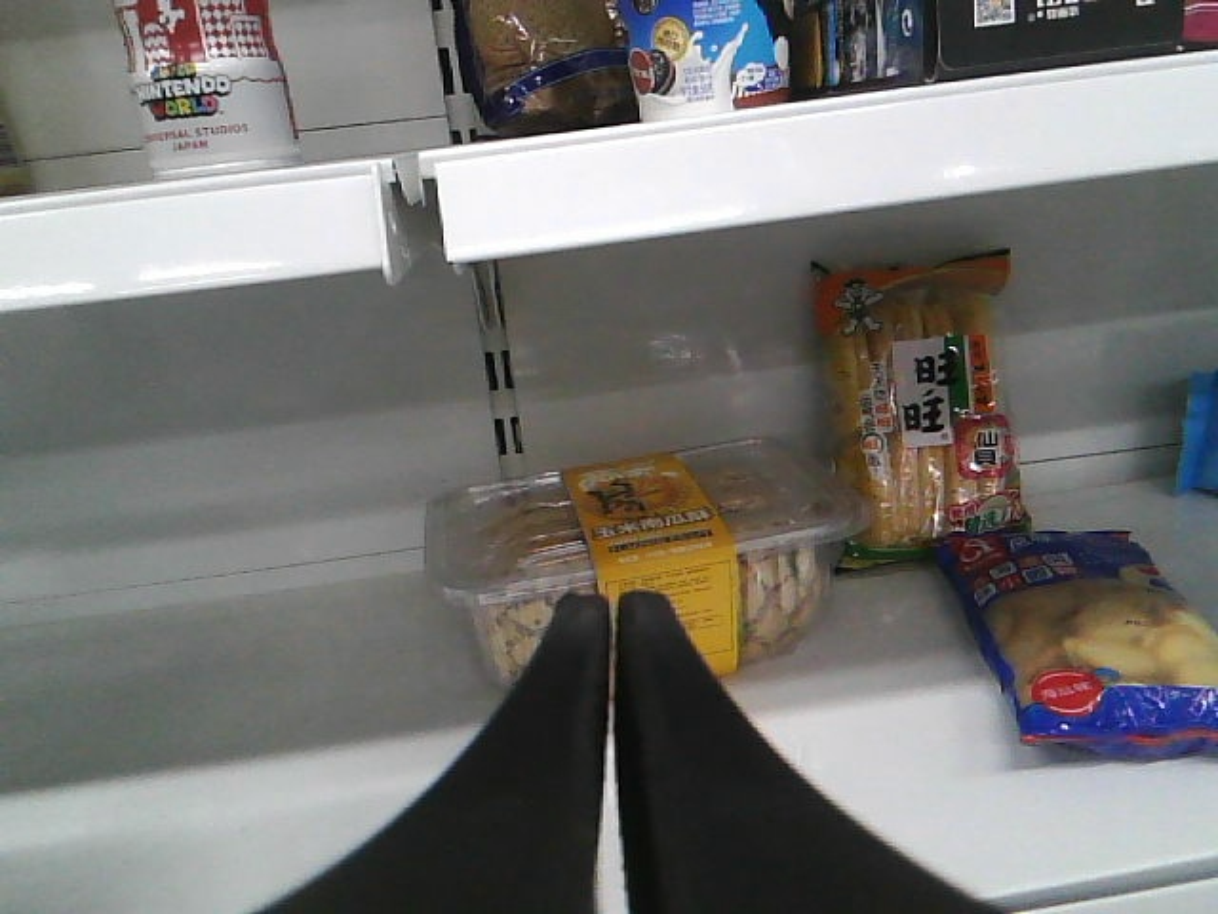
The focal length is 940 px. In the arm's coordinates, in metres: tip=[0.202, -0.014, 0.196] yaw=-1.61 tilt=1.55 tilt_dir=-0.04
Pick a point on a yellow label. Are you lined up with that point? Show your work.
Yellow label: at (657, 537)
Going straight down, the gripper lands: below the image
Error right in the image ≈ 0.012 m
Error up in the image ≈ 0.328 m
Image right, in the arm's axes = (cos(yaw), sin(yaw)) = (cos(-1.61), sin(-1.61)) = (-0.039, -0.999)
Image up, in the arm's axes = (-sin(yaw), cos(yaw)) = (0.999, -0.039)
Move = error right × image right + error up × image up = 0.012 × (-0.039, -0.999) + 0.328 × (0.999, -0.039) = (0.327, -0.025) m
New position = tip + move = (0.202, -0.014) + (0.327, -0.025) = (0.529, -0.039) m
Distance to move = √(0.327² + (-0.025)²) = 0.328 m
Lined up (within 0.02 m)? 0.328 ≥ 0.02, so no
